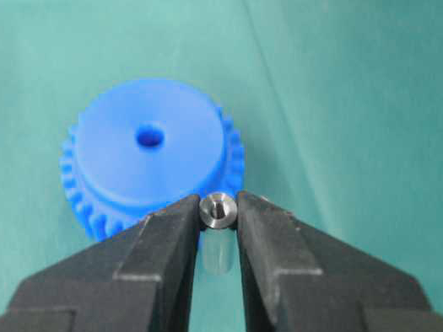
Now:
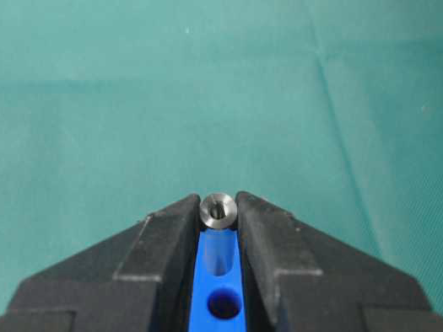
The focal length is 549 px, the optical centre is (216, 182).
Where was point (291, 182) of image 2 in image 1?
[209, 51]
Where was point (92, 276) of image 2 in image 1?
on the gripper
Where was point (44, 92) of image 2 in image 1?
out of view
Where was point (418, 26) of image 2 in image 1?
out of view
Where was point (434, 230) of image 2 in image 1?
[327, 81]
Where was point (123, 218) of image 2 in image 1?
[67, 84]
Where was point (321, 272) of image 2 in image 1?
on the gripper
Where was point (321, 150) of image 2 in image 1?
[234, 27]
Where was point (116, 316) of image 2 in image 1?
on the gripper
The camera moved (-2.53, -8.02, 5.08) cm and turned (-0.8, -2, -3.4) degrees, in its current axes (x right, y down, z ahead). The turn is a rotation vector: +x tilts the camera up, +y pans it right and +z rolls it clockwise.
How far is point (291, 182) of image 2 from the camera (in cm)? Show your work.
Same point in image 1: (209, 51)
Lens distortion: small
Corrected for the turn = (209, 51) rotated by (0.8, 2, 3.4) degrees = (236, 43)
Parallax in y = 43 − 182 = -139 px
Pixels from centre = 43 − 182 = -139 px
Depth = (focal length × move down − pixels from centre × move ahead) / parallax = (549 × (-8.02) − (-139) × 5.08) / (-139) = (-4402.98 − (-706.12)) / (-139) = -3696.86 / (-139) = 26.6 cm
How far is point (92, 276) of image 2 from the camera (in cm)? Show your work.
Same point in image 1: it moves with the camera, so can't triangulate
Depth by eye ≈ 8.7 cm
